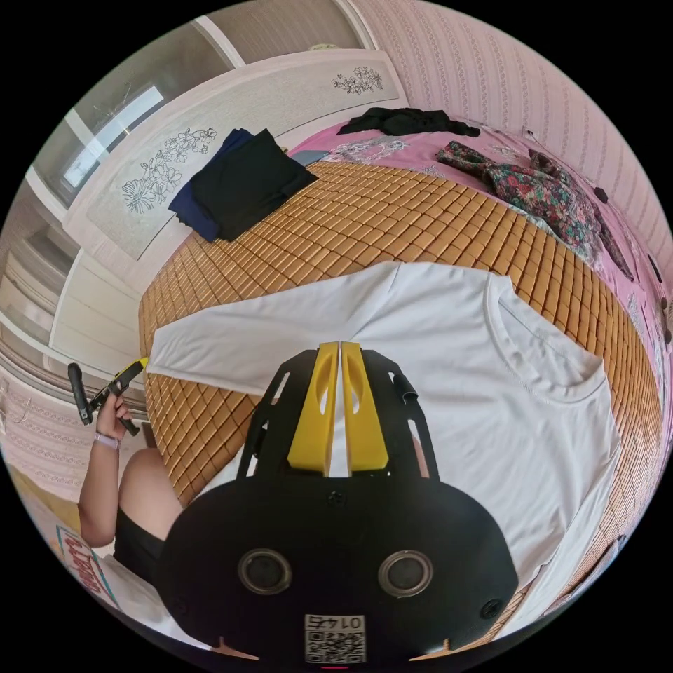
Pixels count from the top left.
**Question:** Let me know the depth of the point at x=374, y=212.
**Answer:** 31.5 centimetres

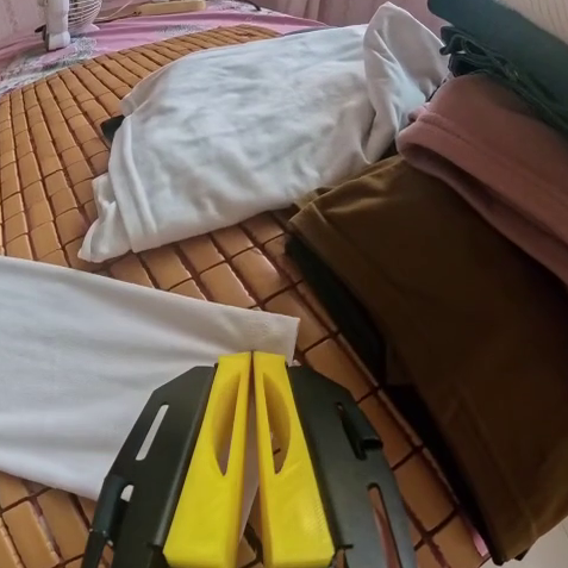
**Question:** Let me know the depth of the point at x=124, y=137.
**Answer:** 22.0 centimetres

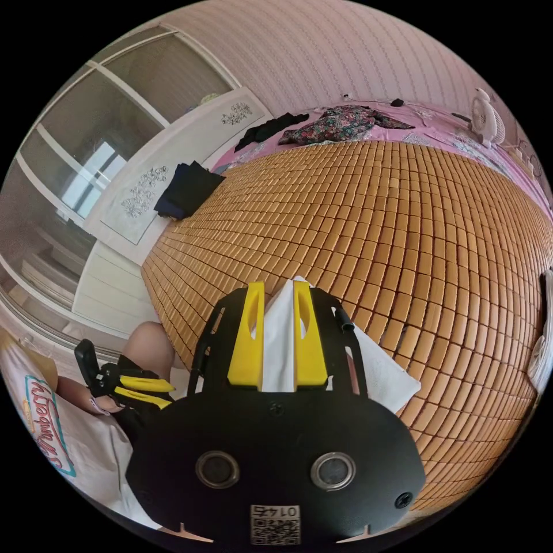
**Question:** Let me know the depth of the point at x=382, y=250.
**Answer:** 22.7 centimetres

